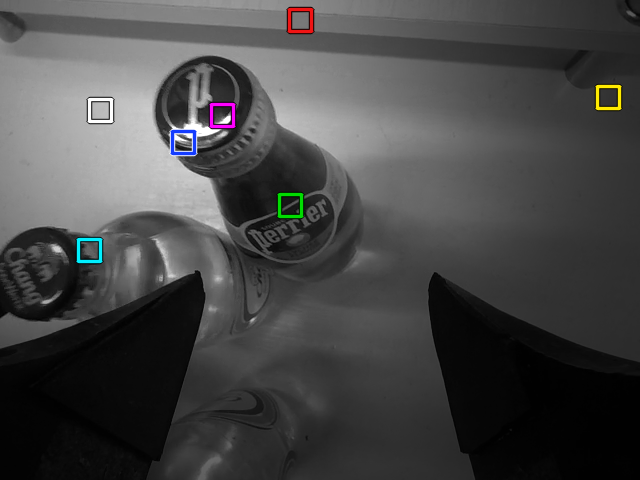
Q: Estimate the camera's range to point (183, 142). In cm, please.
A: 9.1 cm.
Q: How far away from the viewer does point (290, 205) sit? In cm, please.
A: 13.6 cm.
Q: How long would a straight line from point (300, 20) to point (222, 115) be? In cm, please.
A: 17.9 cm.
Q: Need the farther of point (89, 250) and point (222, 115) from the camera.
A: Point (89, 250).
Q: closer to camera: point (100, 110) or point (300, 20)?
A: Point (300, 20).
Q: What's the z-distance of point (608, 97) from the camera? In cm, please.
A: 26.4 cm.
